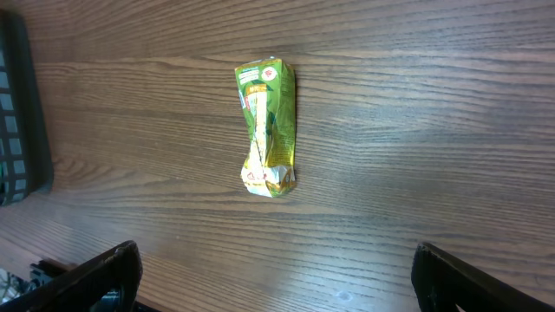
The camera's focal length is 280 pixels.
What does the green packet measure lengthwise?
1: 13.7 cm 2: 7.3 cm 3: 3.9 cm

1

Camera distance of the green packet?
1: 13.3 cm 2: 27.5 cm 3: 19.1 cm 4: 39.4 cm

2

